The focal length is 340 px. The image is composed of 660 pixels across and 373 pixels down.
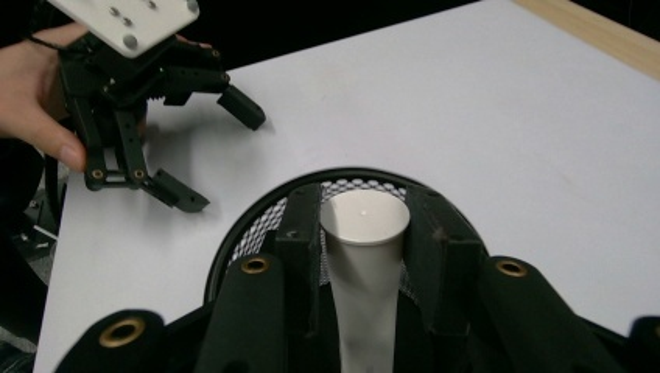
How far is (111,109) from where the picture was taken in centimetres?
22.1

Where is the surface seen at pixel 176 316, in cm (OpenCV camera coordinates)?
(-9.3, 8.0, 20.6)

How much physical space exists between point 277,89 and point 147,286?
214 millimetres

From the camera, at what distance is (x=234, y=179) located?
270mm

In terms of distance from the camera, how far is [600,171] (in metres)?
0.240

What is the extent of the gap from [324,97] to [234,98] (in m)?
0.086

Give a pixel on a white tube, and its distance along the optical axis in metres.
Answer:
[366,233], 0.090 metres

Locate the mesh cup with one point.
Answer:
(234, 243)

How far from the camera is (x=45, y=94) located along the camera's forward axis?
0.712ft

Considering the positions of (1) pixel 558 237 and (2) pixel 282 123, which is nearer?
(1) pixel 558 237

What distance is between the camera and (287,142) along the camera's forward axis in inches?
11.43

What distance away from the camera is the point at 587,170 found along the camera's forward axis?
9.50 inches

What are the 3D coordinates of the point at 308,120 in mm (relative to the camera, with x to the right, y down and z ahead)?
(-18, -59, 305)

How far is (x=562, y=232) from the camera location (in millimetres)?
214

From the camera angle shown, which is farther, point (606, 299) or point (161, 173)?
point (161, 173)

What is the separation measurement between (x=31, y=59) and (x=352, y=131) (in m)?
0.226

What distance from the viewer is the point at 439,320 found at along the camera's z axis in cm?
7.5

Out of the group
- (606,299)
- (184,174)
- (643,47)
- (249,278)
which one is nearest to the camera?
(249,278)

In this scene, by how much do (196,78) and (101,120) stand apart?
7.6cm
